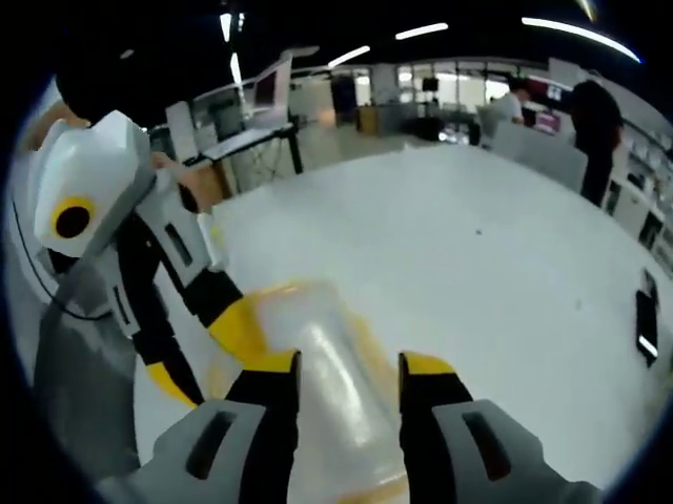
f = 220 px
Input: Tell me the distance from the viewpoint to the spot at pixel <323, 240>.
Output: Estimated at 13.9 in.
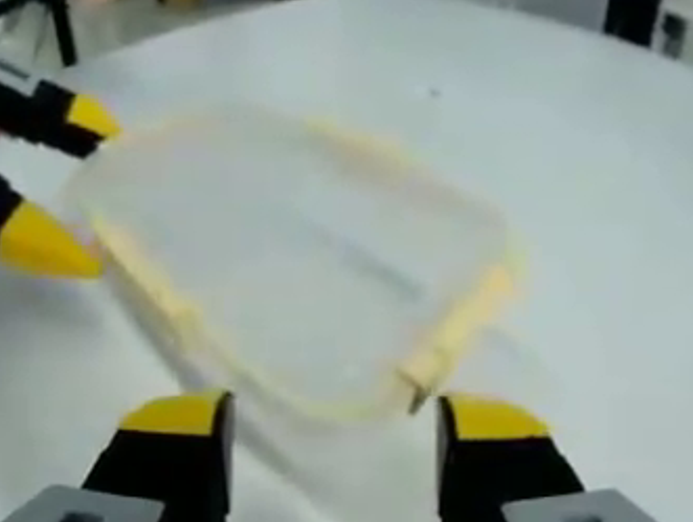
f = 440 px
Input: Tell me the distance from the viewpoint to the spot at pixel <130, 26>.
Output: Estimated at 146.9 in.
